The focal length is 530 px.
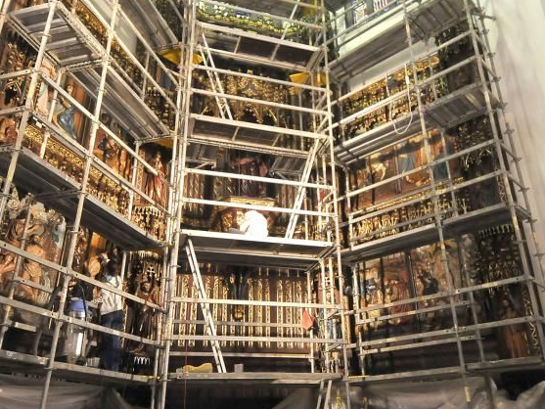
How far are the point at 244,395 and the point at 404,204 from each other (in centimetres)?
458

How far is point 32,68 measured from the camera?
6.67 m

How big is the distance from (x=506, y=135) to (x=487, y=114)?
1.69 feet

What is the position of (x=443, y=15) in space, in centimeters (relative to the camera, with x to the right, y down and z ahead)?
(346, -382, 1070)

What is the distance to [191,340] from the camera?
8676mm

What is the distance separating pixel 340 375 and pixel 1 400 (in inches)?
202

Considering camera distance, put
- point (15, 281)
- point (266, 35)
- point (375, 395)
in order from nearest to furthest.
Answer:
point (15, 281)
point (375, 395)
point (266, 35)

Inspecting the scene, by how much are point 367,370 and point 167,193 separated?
5.18m

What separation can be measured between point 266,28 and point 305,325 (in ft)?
23.9

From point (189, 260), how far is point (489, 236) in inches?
207

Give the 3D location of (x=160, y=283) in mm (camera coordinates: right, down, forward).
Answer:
(-1976, 1398, 9412)

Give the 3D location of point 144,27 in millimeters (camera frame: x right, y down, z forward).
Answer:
(-2611, -3599, 10821)

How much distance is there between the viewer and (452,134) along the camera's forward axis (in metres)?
10.3

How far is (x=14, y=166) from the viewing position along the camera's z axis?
6.13 m

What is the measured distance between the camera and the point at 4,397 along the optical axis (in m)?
6.31

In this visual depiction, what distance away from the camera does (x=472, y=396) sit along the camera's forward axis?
26.7ft

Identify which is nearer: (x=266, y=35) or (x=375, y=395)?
(x=375, y=395)

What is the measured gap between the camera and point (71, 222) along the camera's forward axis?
8.20 m

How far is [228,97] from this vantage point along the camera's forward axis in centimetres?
1024

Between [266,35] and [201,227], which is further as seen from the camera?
[266,35]

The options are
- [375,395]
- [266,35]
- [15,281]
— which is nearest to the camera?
[15,281]

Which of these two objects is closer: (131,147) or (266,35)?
(131,147)

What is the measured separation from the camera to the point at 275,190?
1160 centimetres
